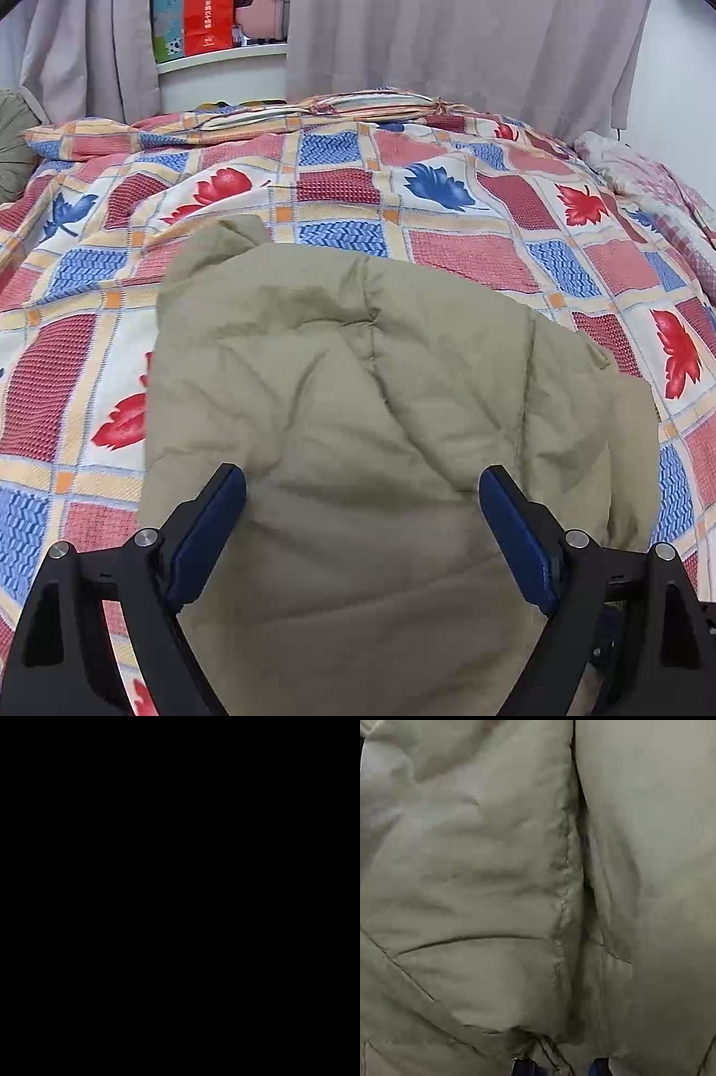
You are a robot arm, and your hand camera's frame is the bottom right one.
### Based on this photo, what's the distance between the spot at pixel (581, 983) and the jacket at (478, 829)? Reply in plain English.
I'd say 51 millimeters.

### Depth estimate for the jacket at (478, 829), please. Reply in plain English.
95 millimeters from the camera.

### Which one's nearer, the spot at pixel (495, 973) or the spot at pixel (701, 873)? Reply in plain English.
The spot at pixel (701, 873) is closest.

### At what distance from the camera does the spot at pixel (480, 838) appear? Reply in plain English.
Looks like 95 millimeters.

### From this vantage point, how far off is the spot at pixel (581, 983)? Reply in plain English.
It's roughly 109 millimeters from the lens.

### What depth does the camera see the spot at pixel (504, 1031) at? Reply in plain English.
104 millimeters or so.

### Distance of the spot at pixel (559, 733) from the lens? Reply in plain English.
Depth: 96 millimeters.

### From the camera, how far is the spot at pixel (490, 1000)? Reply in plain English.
It's 103 millimeters away.

